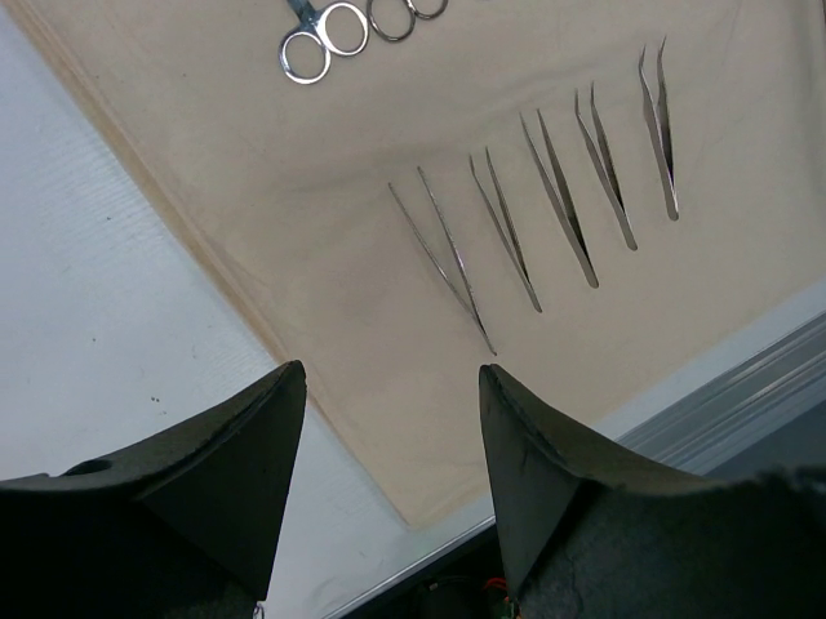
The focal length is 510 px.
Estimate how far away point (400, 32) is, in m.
0.287
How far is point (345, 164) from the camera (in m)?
0.302
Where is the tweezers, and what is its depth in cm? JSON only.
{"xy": [560, 199], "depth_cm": 33.9}
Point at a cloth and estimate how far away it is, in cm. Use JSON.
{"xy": [267, 170], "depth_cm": 29.4}
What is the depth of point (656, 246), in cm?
36.7
